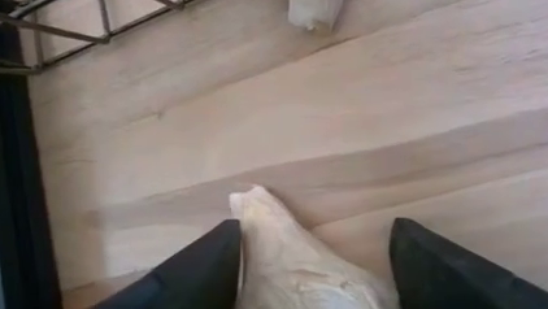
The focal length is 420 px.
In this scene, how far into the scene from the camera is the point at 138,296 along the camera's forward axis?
0.208 feet

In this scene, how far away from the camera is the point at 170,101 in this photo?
0.423ft

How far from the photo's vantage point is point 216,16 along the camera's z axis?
0.13 metres

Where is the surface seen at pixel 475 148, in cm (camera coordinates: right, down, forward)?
(5.0, -0.1, 10.5)

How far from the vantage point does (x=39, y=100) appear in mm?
143

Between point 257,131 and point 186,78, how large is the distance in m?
0.03

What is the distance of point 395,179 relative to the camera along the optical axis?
10.9cm

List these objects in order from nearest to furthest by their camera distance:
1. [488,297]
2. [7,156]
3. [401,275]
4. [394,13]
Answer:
[488,297] < [401,275] < [394,13] < [7,156]

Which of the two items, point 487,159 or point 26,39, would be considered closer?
point 487,159

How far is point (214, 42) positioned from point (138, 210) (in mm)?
57

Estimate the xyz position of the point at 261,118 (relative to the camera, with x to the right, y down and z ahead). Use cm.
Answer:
(-0.4, -1.0, 12.1)

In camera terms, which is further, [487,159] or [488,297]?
[487,159]

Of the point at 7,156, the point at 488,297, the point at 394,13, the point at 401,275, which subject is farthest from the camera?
the point at 7,156

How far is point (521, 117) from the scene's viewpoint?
0.10 meters

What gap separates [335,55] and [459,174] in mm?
45

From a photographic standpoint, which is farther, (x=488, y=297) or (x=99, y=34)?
(x=99, y=34)

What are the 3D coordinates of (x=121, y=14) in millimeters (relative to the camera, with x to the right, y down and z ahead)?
(-49, -45, 135)

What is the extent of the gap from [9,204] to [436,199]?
0.12m

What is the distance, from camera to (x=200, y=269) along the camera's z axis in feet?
0.24

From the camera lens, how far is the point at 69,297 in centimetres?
13.4

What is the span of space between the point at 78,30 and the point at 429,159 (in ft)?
0.39

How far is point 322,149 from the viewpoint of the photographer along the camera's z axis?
11.5 cm

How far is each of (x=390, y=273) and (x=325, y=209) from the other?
0.02 m
